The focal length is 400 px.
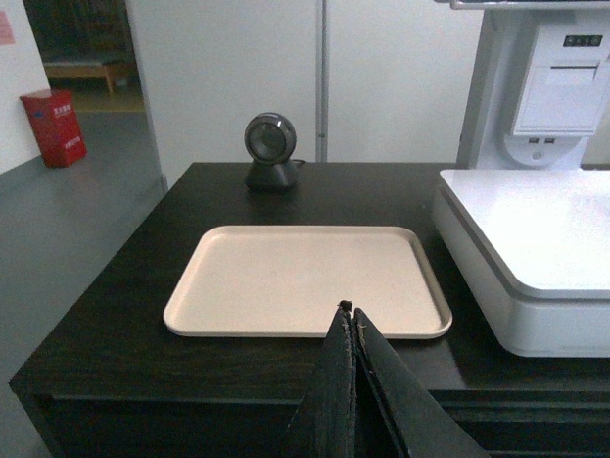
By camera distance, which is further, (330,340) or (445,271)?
(445,271)

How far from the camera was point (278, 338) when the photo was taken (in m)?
0.401

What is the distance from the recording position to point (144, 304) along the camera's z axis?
1.484 feet

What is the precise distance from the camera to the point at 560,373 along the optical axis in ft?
1.144

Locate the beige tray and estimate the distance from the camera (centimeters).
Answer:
(304, 280), 48.3 centimeters

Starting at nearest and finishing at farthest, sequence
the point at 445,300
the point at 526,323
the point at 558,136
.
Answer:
1. the point at 526,323
2. the point at 445,300
3. the point at 558,136

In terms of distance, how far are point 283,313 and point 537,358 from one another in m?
0.255

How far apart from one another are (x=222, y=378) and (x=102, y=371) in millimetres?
115

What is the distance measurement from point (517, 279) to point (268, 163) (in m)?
0.479

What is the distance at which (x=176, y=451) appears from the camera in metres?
0.381

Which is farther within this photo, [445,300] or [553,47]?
[553,47]

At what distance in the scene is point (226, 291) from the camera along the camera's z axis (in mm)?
465

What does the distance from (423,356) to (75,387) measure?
324mm

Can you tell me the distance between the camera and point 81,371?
36.9 centimetres

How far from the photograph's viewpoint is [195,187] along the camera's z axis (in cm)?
74.4

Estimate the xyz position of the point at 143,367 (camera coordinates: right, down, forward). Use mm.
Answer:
(-153, 132, 373)

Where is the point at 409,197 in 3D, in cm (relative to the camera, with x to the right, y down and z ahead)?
(18.4, -5.5, 68.8)

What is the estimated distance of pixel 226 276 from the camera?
19.46 inches
